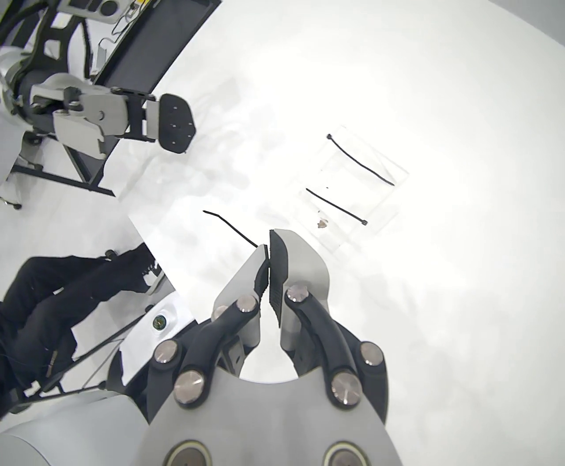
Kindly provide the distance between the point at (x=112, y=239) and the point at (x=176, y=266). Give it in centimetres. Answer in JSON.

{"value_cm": 122.0}

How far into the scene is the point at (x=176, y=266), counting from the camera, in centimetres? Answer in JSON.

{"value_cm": 35.3}

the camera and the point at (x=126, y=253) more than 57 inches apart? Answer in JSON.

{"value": false}

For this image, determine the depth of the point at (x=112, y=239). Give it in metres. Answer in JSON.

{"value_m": 1.264}

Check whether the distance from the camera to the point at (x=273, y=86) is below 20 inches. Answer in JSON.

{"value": true}

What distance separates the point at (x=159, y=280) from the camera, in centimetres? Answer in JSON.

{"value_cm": 101.4}

